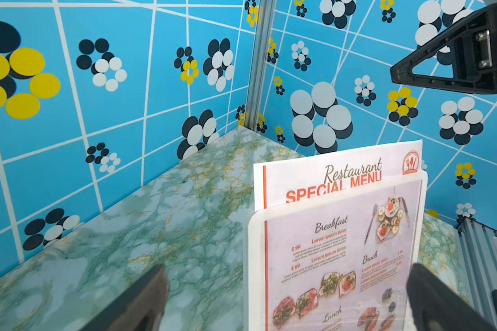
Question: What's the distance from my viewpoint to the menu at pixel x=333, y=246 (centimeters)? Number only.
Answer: 22.6

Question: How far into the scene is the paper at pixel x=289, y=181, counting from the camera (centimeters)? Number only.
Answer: 19.0

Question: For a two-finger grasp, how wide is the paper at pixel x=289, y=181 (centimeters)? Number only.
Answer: 3.3

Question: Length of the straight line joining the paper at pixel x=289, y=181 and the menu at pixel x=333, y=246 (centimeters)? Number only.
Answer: 8.3

